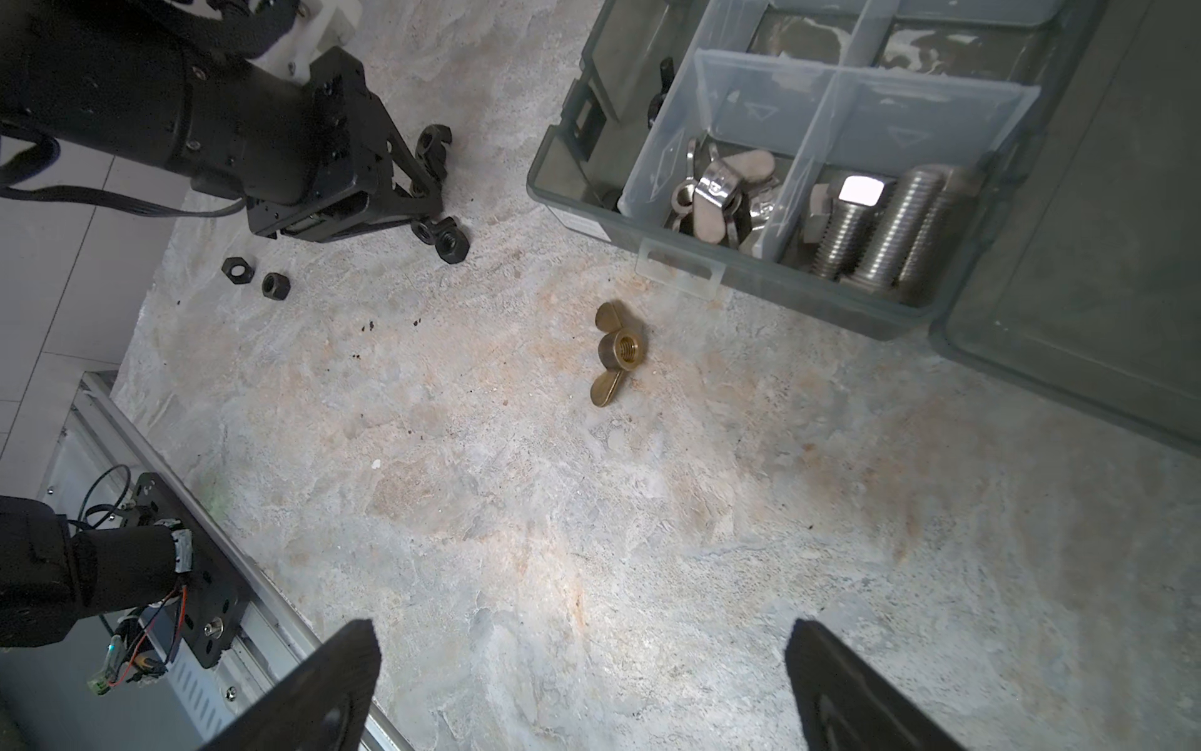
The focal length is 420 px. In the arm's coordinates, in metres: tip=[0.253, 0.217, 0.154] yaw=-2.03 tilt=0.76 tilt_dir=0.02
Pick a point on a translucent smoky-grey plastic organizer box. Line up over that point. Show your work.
Translucent smoky-grey plastic organizer box: at (882, 87)
Spot straight below the gripper: (685, 552)
Gap right in the image ≈ 0.096 m
Gap up in the image ≈ 0.176 m
Image right, in the arm's axes = (cos(yaw), sin(yaw)) = (cos(-2.03), sin(-2.03)) = (-0.443, -0.896)
Image up, in the arm's axes = (-sin(yaw), cos(yaw)) = (0.896, -0.443)
Move = gap right * image right + gap up * image up = 0.096 * (-0.443, -0.896) + 0.176 * (0.896, -0.443) = (0.115, -0.164) m
New position = tip + move = (0.253, 0.217) + (0.115, -0.164) = (0.368, 0.053) m
Distance to move = sqrt(0.115^2 + (-0.164)^2) = 0.200 m
Lined up to begin with (within 0.02 m)? 0.200 >= 0.02, so no
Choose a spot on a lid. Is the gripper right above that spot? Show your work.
Lid: at (1073, 314)
Spot straight below the gripper: (685, 552)
Gap right in the image ≈ 0.165 m
Gap up in the image ≈ 0.097 m
Image right, in the arm's axes = (cos(yaw), sin(yaw)) = (cos(-2.03), sin(-2.03)) = (-0.443, -0.896)
Image up, in the arm's axes = (-sin(yaw), cos(yaw)) = (0.896, -0.443)
Move = gap right * image right + gap up * image up = 0.165 * (-0.443, -0.896) + 0.097 * (0.896, -0.443) = (0.014, -0.191) m
New position = tip + move = (0.253, 0.217) + (0.014, -0.191) = (0.267, 0.026) m
Distance to move = sqrt(0.014^2 + (-0.191)^2) = 0.192 m
Lined up (within 0.02 m)? 0.192 >= 0.02, so no
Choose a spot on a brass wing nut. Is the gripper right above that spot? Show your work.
Brass wing nut: at (623, 348)
Spot straight below the gripper: (685, 552)
Gap right in the image ≈ -0.027 m
Gap up in the image ≈ 0.105 m
Image right, in the arm's axes = (cos(yaw), sin(yaw)) = (cos(-2.03), sin(-2.03)) = (-0.443, -0.896)
Image up, in the arm's axes = (-sin(yaw), cos(yaw)) = (0.896, -0.443)
Move = gap right * image right + gap up * image up = -0.027 * (-0.443, -0.896) + 0.105 * (0.896, -0.443) = (0.106, -0.022) m
New position = tip + move = (0.253, 0.217) + (0.106, -0.022) = (0.359, 0.195) m
Distance to move = sqrt(0.106^2 + (-0.022)^2) = 0.108 m
Lined up (within 0.02 m)? 0.108 >= 0.02, so no
